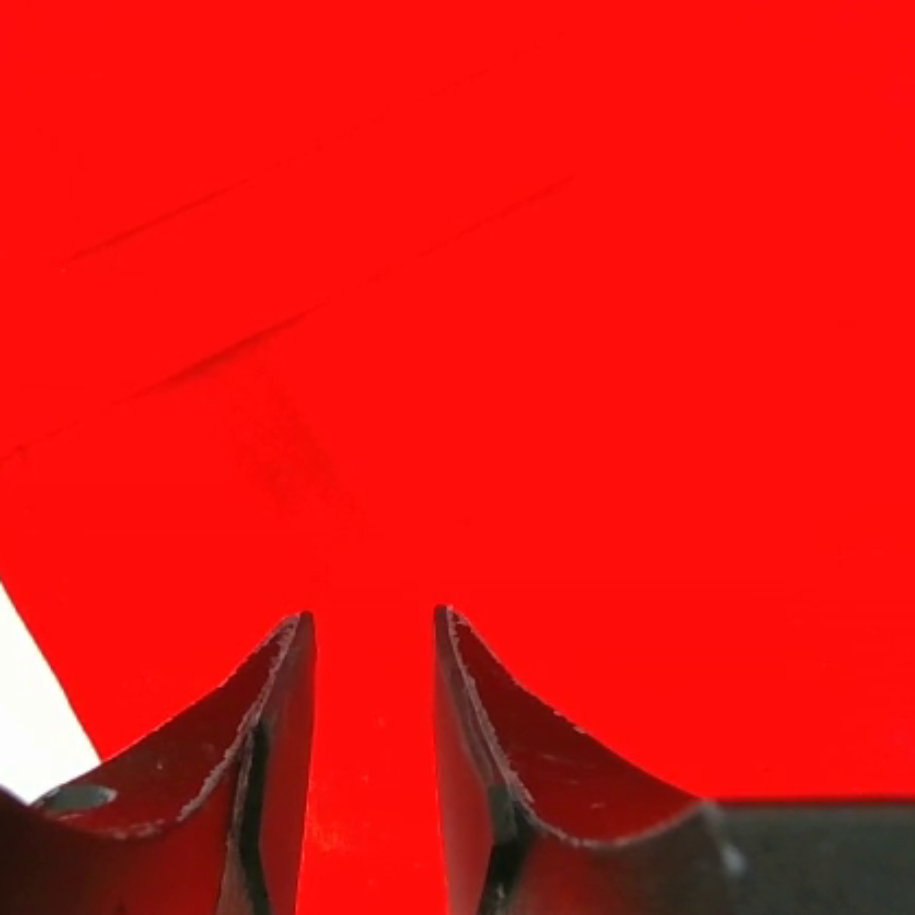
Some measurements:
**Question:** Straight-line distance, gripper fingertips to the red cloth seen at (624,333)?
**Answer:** 7.1 cm.

